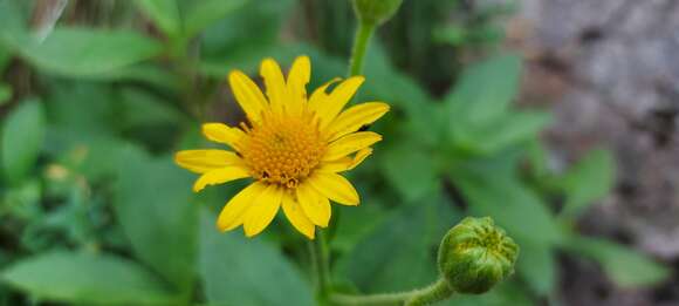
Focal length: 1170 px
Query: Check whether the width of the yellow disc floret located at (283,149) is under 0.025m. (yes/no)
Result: Yes.
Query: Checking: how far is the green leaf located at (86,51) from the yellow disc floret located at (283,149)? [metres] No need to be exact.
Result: About 0.10m.
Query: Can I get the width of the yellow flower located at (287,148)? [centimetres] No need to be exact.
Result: 4cm
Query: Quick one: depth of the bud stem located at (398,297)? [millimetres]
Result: Its depth is about 211mm.
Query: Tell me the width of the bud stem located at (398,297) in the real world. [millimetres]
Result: Around 2mm, I'd say.
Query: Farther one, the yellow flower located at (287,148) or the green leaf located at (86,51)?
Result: The green leaf.
